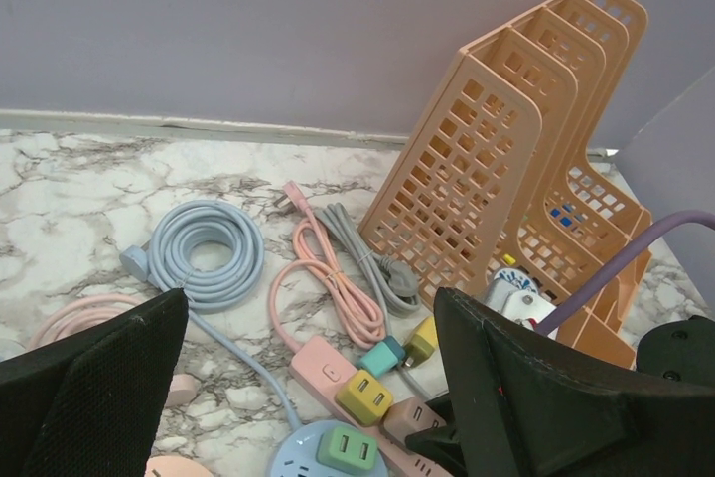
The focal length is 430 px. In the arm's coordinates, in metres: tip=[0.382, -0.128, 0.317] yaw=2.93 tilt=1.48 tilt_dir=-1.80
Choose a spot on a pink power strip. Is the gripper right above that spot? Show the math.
Pink power strip: at (323, 370)
Going straight down, the gripper lands at: (232, 447)
Gap right in the picture ≈ 0.077 m
Gap up in the picture ≈ 0.068 m
Picture right, in the arm's axes = (cos(yaw), sin(yaw)) = (cos(2.93), sin(2.93)) = (-0.978, 0.210)
Picture up, in the arm's axes = (-sin(yaw), cos(yaw)) = (-0.210, -0.978)
Move = gap right × picture right + gap up × picture up = 0.077 × (-0.978, 0.210) + 0.068 × (-0.210, -0.978) = (-0.090, -0.050) m
Goal = tip + move = (0.382, -0.128) + (-0.090, -0.050) = (0.292, -0.178) m
Distance to move = √((-0.090)² + (-0.050)²) = 0.103 m
Lined up (within 0.02 m)? 0.103 ≥ 0.02, so no
